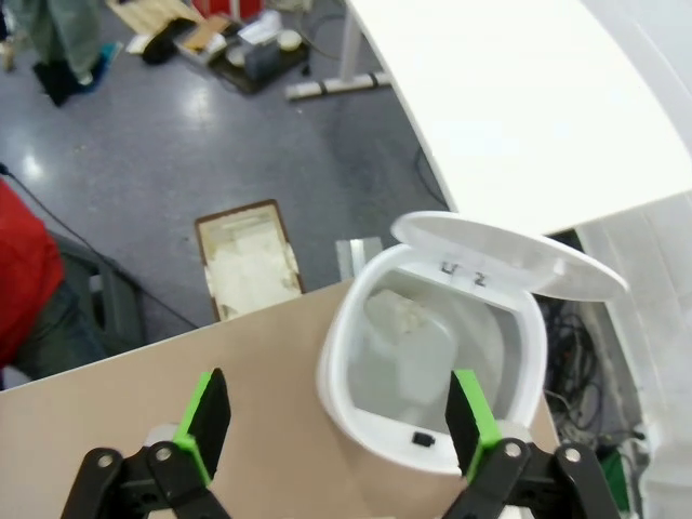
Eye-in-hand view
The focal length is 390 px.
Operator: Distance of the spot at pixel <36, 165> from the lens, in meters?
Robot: around 1.232 m
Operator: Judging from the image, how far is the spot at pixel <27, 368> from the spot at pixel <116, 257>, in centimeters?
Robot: around 76.7 cm
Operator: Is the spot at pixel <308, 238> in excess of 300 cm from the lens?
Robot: no
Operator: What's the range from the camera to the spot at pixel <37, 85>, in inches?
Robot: around 53.1 in
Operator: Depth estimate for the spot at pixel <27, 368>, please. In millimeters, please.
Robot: around 491 mm
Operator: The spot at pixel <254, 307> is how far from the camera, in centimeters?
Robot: around 107.5 cm
